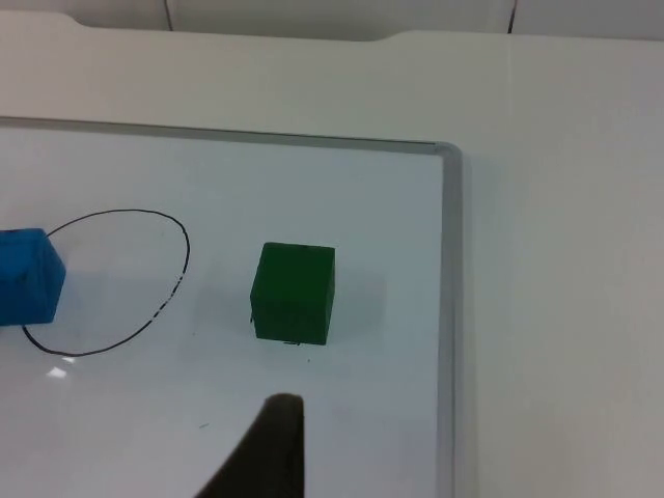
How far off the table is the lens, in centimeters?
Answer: 35.5 centimetres
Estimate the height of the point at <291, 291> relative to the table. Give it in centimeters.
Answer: 5.1 centimetres
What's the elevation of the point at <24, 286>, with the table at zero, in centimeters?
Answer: 3.3 centimetres
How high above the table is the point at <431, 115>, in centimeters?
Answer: 0.0 centimetres
